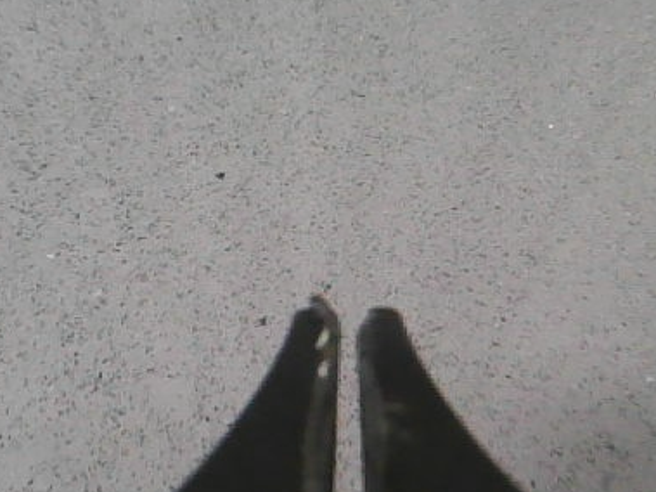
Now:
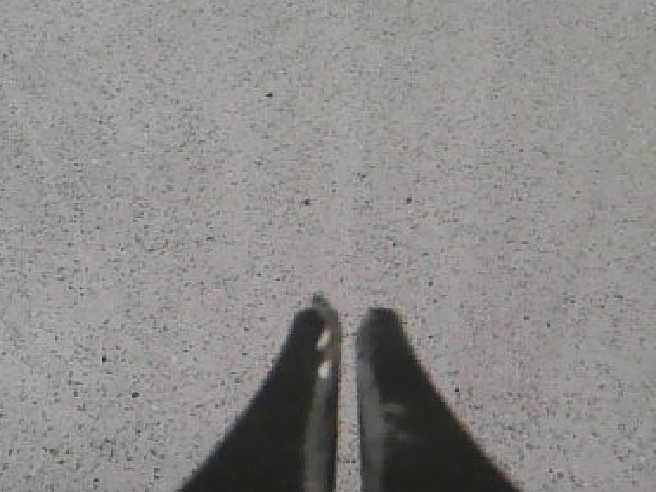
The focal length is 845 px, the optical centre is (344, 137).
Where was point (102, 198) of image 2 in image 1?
[25, 315]
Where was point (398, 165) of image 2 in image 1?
[371, 271]
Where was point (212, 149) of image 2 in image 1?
[155, 248]
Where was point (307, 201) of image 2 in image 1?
[266, 320]
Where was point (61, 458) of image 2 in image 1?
out of view
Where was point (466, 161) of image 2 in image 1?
[447, 267]
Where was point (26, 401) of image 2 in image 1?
out of view
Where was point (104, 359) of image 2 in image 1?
out of view
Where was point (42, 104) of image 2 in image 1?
out of view
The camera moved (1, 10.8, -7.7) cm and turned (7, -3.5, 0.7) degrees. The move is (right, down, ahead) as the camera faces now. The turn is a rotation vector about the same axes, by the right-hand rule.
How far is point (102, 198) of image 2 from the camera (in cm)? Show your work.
Same point in image 1: (25, 315)
Lens distortion: small
Corrected for the turn = (25, 315) rotated by (-7, 3.5, -0.7) degrees = (76, 425)
Parallax in y = 425 - 198 = 227 px
Pixels from centre = 425 - 137 = 288 px
Depth = (focal length * move down - pixels from centre * move ahead) / parallax = (845 * 10.8 - 288 * (-7.7)) / 227 = (9126 - (-2217.6)) / 227 = 11343.6 / 227 = 50.0 cm
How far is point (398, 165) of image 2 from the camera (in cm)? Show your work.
Same point in image 1: (371, 271)
Lens distortion: small
Corrected for the turn = (371, 271) rotated by (-7, 3.5, -0.7) degrees = (427, 380)
Parallax in y = 380 - 165 = 215 px
Pixels from centre = 380 - 137 = 243 px
Depth = (focal length * move down - pixels from centre * move ahead) / parallax = (845 * 10.8 - 243 * (-7.7)) / 215 = (9126 - (-1871.1)) / 215 = 10997.1 / 215 = 51.1 cm
